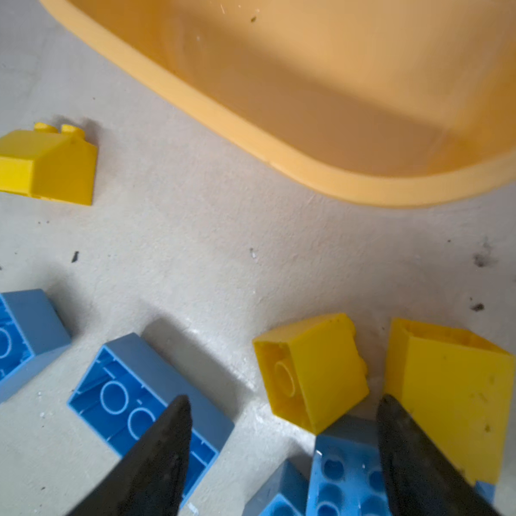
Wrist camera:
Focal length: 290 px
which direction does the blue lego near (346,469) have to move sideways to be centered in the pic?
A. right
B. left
B. left
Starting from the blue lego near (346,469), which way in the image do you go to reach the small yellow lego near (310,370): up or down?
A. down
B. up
B. up
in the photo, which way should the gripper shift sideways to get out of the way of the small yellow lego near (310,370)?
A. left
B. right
A. left
